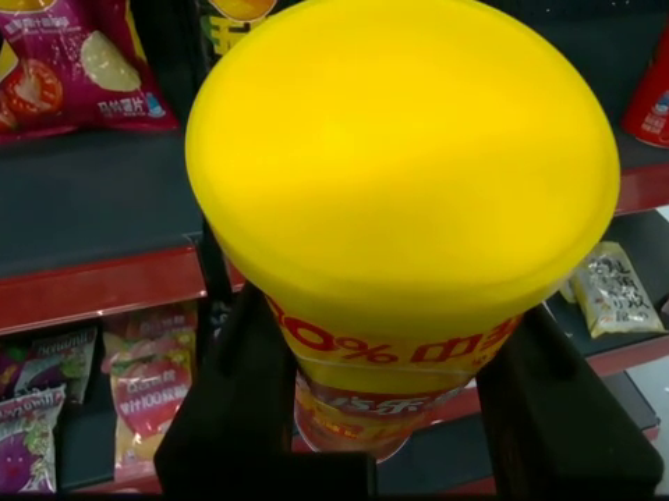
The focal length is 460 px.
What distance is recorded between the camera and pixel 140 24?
0.468 metres

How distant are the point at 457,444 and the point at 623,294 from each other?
1.579 ft

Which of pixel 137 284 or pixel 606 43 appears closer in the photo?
pixel 137 284

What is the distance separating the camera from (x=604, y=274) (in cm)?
80.3

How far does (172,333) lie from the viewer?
2.352 feet

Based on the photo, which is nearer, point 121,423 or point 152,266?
point 152,266

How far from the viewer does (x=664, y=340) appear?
74.3 centimetres

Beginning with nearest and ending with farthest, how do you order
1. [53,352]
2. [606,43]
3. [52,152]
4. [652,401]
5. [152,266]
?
[152,266], [52,152], [606,43], [53,352], [652,401]

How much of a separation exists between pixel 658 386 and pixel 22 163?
1.550m

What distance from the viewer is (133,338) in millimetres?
712

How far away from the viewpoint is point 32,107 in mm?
392

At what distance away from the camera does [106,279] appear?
314 millimetres

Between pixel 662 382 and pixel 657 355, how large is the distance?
2.185 ft

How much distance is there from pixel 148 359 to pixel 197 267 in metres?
0.415

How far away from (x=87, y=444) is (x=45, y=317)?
1.334 ft

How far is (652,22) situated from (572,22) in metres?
0.110

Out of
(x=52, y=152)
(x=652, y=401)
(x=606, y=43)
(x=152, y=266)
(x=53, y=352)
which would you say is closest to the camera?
(x=152, y=266)

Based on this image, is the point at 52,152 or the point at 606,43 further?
the point at 606,43

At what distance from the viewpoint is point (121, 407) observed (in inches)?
24.84

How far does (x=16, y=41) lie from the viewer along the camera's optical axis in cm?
37.3

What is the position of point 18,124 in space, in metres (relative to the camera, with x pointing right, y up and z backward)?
(-0.279, 0.112, -0.405)

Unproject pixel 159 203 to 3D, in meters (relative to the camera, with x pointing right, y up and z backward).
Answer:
(-0.135, 0.036, -0.353)

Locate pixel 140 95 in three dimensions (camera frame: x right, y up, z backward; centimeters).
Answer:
(-17.4, 13.9, -40.9)
